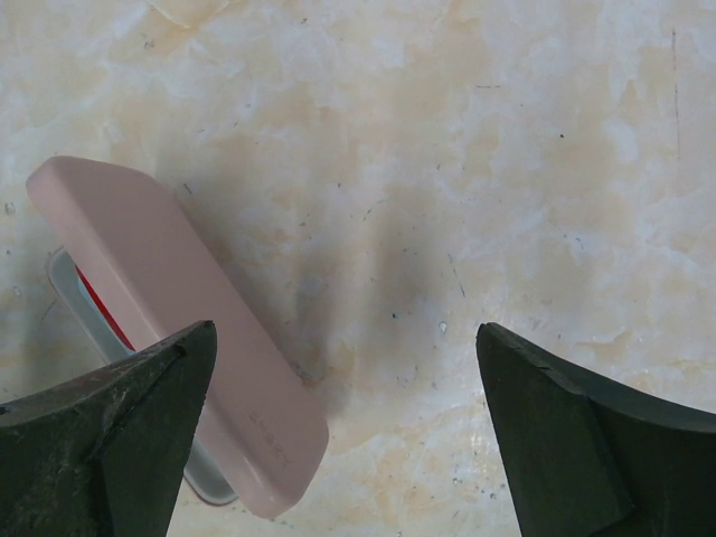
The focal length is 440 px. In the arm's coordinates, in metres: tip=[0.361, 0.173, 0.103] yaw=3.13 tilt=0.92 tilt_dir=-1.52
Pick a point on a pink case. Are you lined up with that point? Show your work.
Pink case: at (130, 239)
Spot straight below the gripper: (362, 317)
Gap right in the picture ≈ -0.086 m
Gap up in the picture ≈ 0.033 m
Picture right, in the arm's axes = (cos(yaw), sin(yaw)) = (cos(3.13), sin(3.13)) = (-1.000, 0.012)
Picture up, in the arm's axes = (-sin(yaw), cos(yaw)) = (-0.012, -1.000)
Move = gap right · picture right + gap up · picture up = -0.086 · (-1.000, 0.012) + 0.033 · (-0.012, -1.000) = (0.086, -0.034) m
New position = tip + move = (0.361, 0.173) + (0.086, -0.034) = (0.447, 0.139) m
Distance to move = √(0.086² + (-0.034)²) = 0.092 m
Lined up (within 0.02 m)? 0.092 ≥ 0.02, so no
